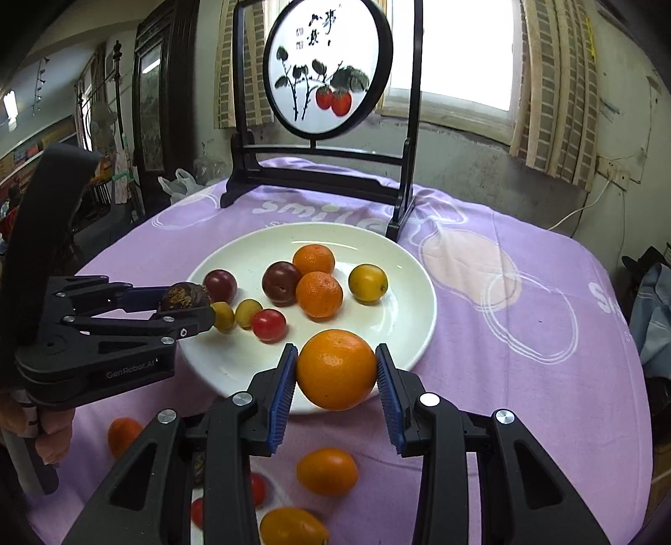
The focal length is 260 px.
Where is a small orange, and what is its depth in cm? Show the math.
Pixel: (313, 258)
Edges: (292, 260), (334, 258)
Size in pixels = sqrt((334 - 292)^2 + (260 - 258)^2) = 42 px
Physical size: about 4.4 cm
Depth = focal length * physical size / size in pixels = 260 * 4.4 / 42 = 27.2 cm
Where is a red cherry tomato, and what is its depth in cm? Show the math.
Pixel: (269, 322)
Edges: (251, 325), (286, 325)
Size in pixels = 286 - 251 = 35 px
Physical size: about 3.0 cm
Depth = focal length * physical size / size in pixels = 260 * 3.0 / 35 = 22.3 cm
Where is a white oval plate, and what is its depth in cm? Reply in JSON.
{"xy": [227, 360], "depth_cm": 20.5}
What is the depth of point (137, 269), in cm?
30.7
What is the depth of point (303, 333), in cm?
23.4
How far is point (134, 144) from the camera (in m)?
1.167
